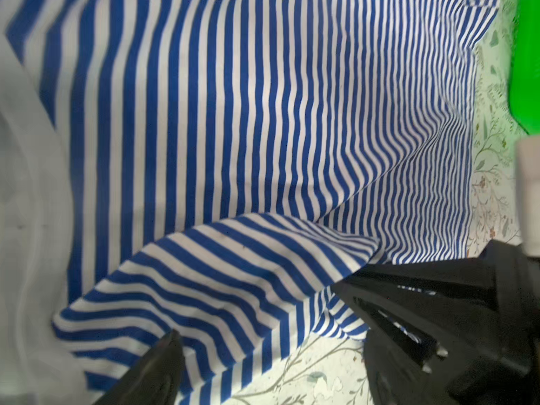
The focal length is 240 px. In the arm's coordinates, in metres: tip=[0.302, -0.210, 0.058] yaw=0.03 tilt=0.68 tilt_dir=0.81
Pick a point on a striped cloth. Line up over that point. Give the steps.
Striped cloth: at (260, 110)
Where the gripper would land: (249, 308)
Offset right in the picture ≈ 0.012 m
Offset up in the picture ≈ 0.105 m
Picture right, in the arm's axes = (cos(yaw), sin(yaw)) = (cos(0.03), sin(0.03)) = (1.000, 0.030)
Picture up, in the arm's axes = (-sin(yaw), cos(yaw)) = (-0.030, 1.000)
Move = offset right * picture right + offset up * picture up = 0.012 * (1.000, 0.030) + 0.105 * (-0.030, 1.000) = (0.009, 0.105) m
Goal = tip + move = (0.302, -0.210) + (0.009, 0.105) = (0.311, -0.105) m
Distance to move = sqrt(0.009^2 + 0.105^2) = 0.105 m
Lined up before the move (within 0.02 m)? 0.105 >= 0.02, so no
